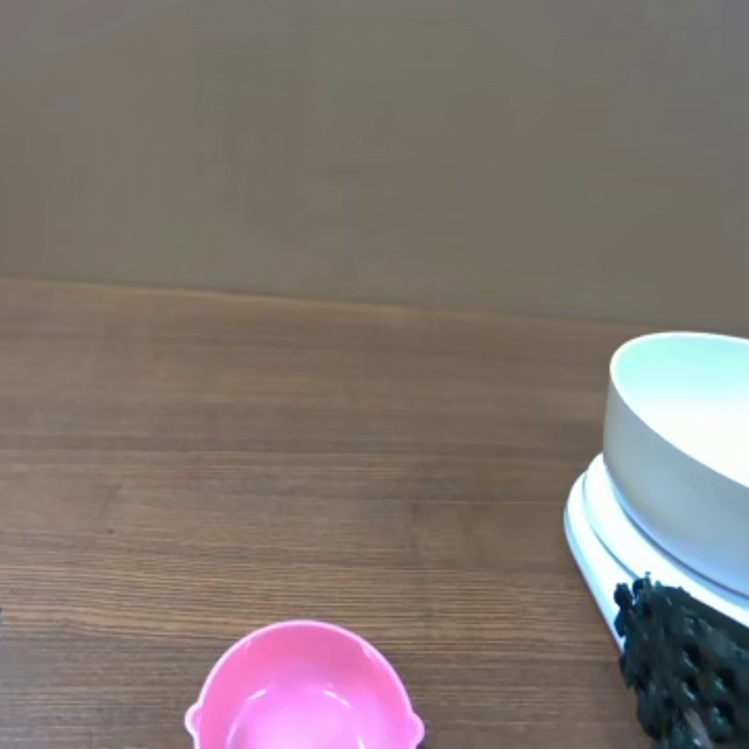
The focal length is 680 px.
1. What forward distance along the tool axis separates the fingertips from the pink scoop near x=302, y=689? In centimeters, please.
10.6 cm
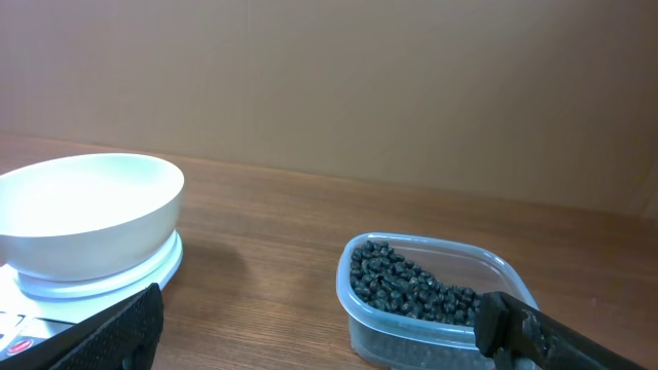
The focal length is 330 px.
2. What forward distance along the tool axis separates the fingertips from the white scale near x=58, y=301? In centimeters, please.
14.1 cm
